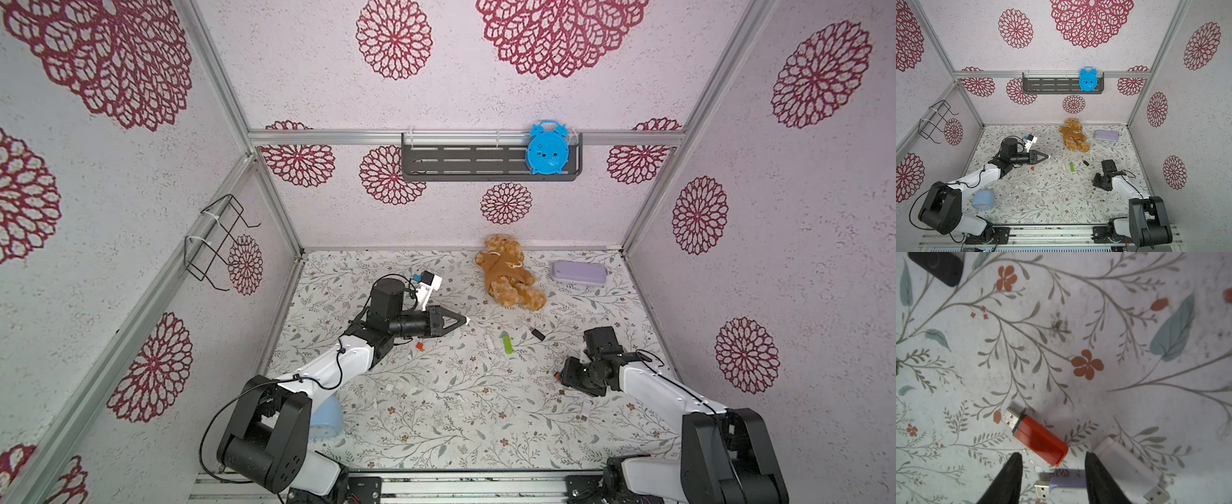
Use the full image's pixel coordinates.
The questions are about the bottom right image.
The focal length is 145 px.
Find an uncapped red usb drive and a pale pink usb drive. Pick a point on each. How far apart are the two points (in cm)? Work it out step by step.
Uncapped red usb drive: at (1038, 439), depth ≈ 10.3 cm
Pale pink usb drive: at (1128, 465), depth ≈ 9.0 cm
Gap in the image plane ≈ 5.8 cm
Depth gap = 10.3 - 9.0 = 1.3 cm
Straight-line distance = √(gap in the image plane² + depth gap²) = √(5.8² + 1.3²) = 5.9 cm
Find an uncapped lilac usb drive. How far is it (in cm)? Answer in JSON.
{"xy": [1064, 482], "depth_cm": 10.6}
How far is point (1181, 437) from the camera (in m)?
0.088
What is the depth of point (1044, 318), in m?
0.095
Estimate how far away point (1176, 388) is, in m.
0.084
